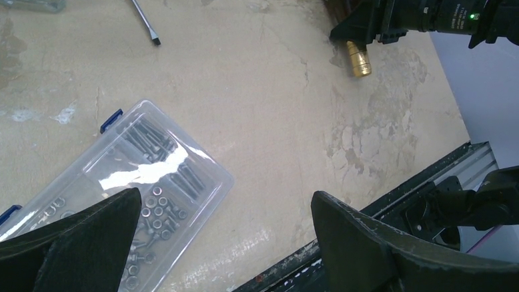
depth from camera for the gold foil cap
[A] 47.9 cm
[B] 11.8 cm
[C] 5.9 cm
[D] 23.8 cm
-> A
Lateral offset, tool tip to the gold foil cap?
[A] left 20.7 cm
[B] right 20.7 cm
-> B
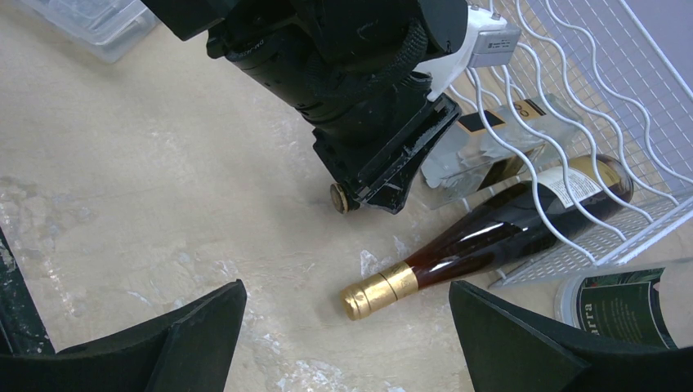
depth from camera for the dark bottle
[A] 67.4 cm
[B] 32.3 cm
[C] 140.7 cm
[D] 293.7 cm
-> B
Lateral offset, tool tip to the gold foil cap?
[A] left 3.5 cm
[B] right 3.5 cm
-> B
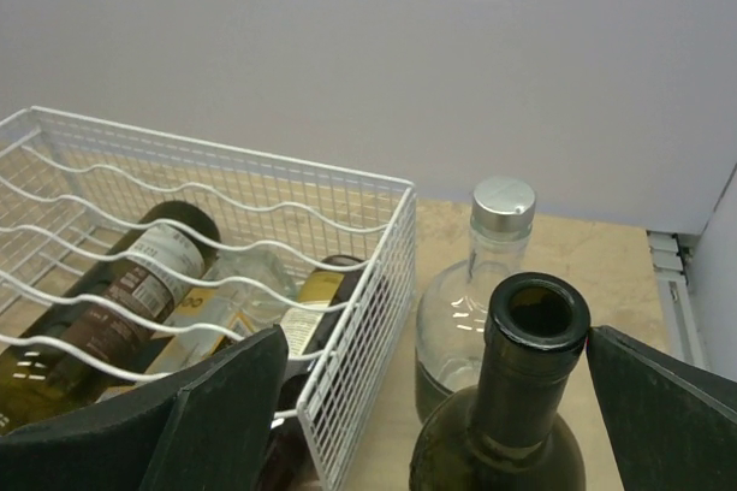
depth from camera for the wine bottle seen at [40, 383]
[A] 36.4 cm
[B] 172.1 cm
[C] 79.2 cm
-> A
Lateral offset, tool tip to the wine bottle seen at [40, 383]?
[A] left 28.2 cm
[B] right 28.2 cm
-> A
